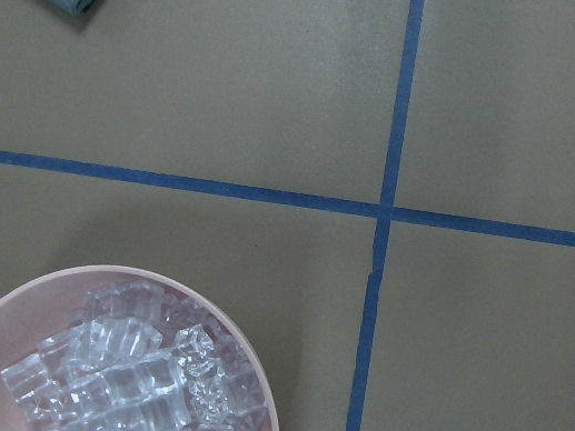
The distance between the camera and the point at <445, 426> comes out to 35.5 cm.
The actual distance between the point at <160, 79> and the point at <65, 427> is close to 25.2 cm.
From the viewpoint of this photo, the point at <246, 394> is 31.4 cm away.
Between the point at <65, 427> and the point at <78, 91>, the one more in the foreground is the point at <65, 427>.
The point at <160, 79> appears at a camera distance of 39.6 cm.
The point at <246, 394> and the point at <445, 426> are 14.7 cm apart.
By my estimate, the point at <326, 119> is 38.0 cm from the camera.
